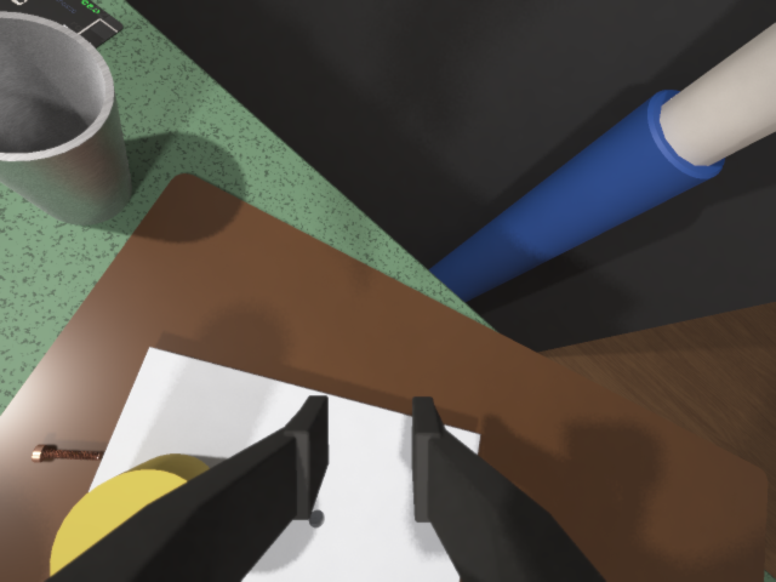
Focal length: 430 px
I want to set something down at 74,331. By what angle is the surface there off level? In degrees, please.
0
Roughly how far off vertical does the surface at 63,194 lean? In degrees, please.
7
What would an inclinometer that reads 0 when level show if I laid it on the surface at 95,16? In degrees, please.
0
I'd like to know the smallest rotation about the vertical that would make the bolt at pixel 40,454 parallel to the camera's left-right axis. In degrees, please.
4
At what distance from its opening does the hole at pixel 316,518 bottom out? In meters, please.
0.009
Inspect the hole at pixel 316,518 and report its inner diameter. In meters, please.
0.008
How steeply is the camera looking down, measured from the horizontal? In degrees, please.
66
